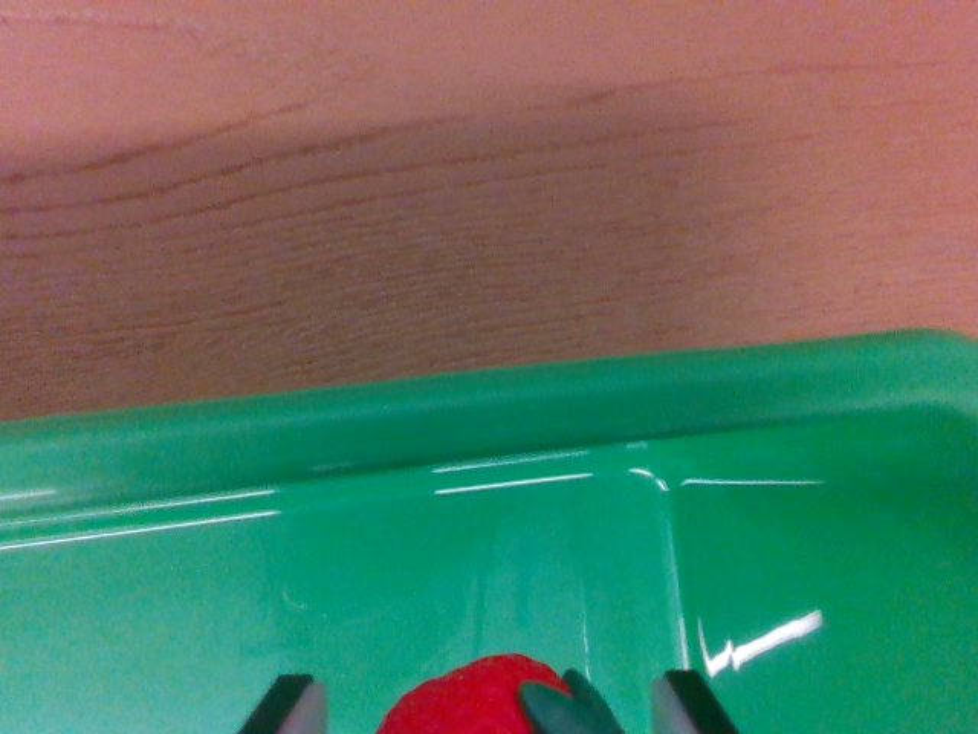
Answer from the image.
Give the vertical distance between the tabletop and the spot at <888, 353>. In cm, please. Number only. 12.7
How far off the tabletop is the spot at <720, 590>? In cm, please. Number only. 2.2
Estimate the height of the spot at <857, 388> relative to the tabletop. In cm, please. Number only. 12.8
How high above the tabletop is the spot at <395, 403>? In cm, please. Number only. 12.9
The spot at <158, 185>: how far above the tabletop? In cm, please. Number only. 0.0
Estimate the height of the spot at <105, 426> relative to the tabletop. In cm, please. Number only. 12.7
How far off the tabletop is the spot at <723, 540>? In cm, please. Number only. 2.5
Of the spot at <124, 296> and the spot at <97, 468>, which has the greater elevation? spot at <97, 468>
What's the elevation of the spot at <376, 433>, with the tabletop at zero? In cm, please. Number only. 12.9
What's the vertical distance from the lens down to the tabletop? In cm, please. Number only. 26.6
